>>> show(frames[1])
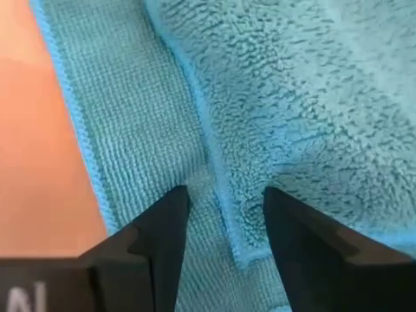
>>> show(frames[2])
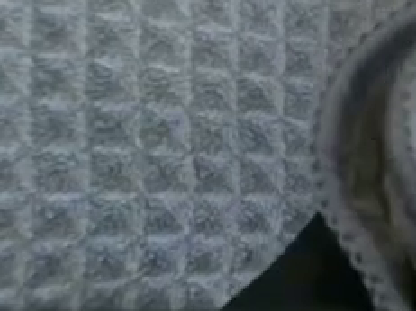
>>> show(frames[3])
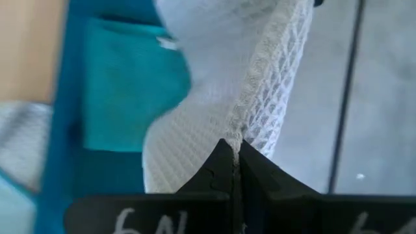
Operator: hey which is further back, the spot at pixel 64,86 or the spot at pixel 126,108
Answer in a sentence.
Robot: I'd go with the spot at pixel 126,108.
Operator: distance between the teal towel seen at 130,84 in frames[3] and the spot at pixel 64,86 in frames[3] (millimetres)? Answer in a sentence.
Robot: It comes to 64 mm.
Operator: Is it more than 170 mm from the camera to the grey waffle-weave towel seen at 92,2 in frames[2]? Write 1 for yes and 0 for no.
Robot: 0
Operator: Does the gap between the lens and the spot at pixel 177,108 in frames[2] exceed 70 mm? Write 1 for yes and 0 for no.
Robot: 1
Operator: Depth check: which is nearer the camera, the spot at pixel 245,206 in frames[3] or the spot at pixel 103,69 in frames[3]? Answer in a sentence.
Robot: The spot at pixel 245,206 in frames[3] is the nearer one.
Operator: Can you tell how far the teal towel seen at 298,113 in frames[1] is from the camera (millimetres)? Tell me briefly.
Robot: 116 mm from the camera.
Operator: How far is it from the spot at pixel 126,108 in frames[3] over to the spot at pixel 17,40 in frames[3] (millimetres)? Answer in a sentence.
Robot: It's about 135 mm.
